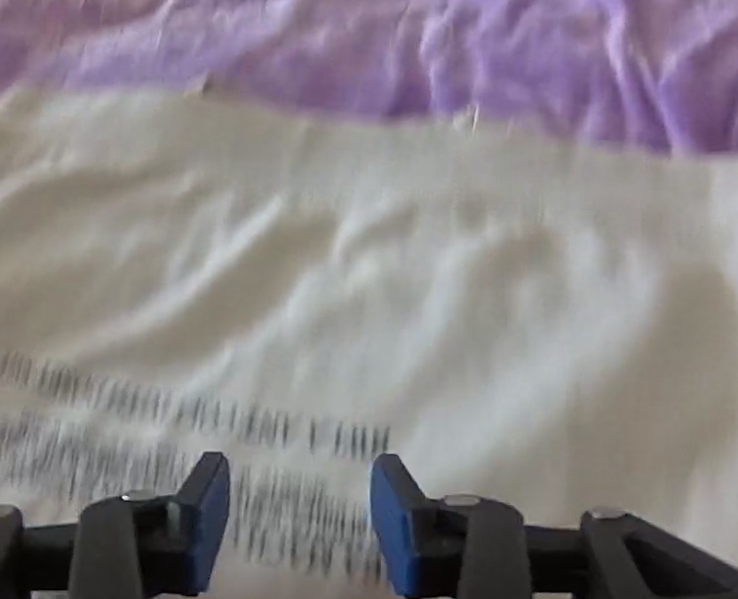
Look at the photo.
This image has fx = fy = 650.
- What depth does the camera see the spot at pixel (569, 372) at? Give it in cm. A rough figure will do. Number only.
= 23
- Nearer to camera: the spot at pixel (140, 240), or the spot at pixel (115, 74)?
= spot at pixel (140, 240)
- What depth would a depth sensor at the camera report for the spot at pixel (386, 351)? Give it in cm. A rough figure will do. Number only.
= 25
- Along the viewing direction, how far away is the spot at pixel (202, 256)? Give it in cm. A rough figure will do. Number only.
= 29
- Distance from camera to the spot at pixel (154, 370): does it exceed 10 cm?
= Yes
- What's the distance to the spot at pixel (484, 558) from the camera position? Give it in cm. A rough figure will do. Number only.
= 8
- distance the spot at pixel (140, 240) and the spot at pixel (154, 370)
Give it in cm. A rough figure will do. Number only.
= 8
- Using depth, how far is the spot at pixel (386, 351) from the spot at pixel (484, 558)? Give it in cm. A rough figure will do. Number only.
= 17
